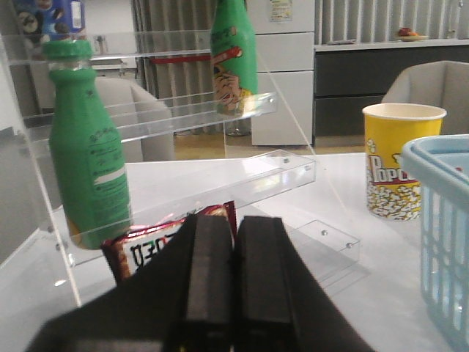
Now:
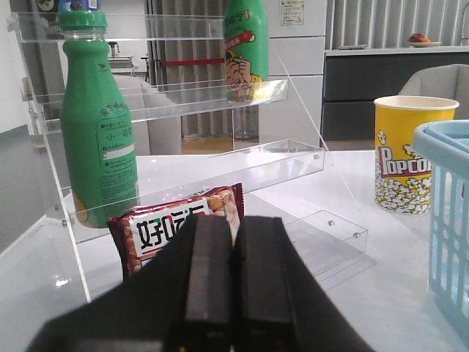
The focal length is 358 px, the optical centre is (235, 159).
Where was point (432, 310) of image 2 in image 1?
[424, 322]
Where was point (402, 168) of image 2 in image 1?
[392, 176]
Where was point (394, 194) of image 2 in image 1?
[385, 202]
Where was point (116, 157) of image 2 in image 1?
[107, 181]
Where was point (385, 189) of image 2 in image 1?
[377, 196]
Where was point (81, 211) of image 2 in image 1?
[75, 235]
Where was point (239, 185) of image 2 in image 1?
[232, 202]
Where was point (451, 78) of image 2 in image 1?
[439, 75]
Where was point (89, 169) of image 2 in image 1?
[81, 195]
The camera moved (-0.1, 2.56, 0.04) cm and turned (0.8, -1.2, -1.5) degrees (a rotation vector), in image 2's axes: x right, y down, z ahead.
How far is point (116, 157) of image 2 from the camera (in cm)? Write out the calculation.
Same point in image 1: (107, 181)
Lens distortion: small
Corrected for the turn = (107, 181) rotated by (-0.8, 1.2, 1.5) degrees = (115, 183)
Shift in y = 183 - 157 = 26 px
Pixels from centre = 183 - 159 = 24 px
Depth = (focal length × move down - pixels from centre × move ahead) / shift = (358 × 2.56 - 24 × 0.04) / 26 = (916.48 - 0.96) / 26 = 915.52 / 26 = 35.2 cm
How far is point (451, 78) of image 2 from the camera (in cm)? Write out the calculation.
Same point in image 1: (439, 75)
Lens distortion: small
Corrected for the turn = (439, 75) rotated by (-0.8, 1.2, 1.5) degrees = (450, 85)
Shift in y = 85 - 78 = 7 px, too small to triangulate
Depth ≈ 160.9 cm
